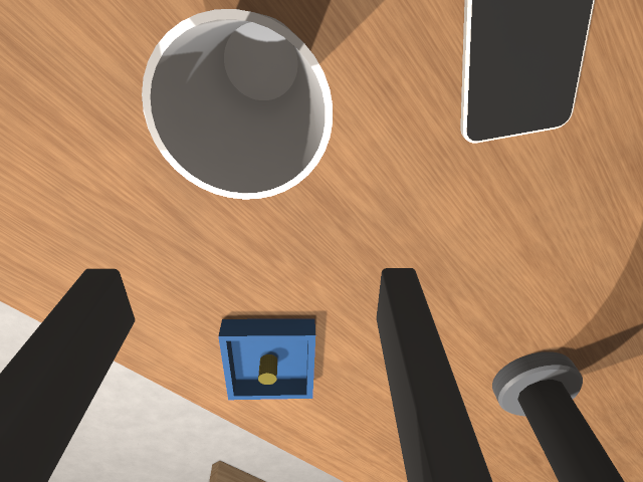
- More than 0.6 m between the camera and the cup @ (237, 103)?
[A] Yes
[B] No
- B
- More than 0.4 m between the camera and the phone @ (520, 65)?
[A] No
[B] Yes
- A
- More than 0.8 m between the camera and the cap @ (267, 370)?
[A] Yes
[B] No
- B
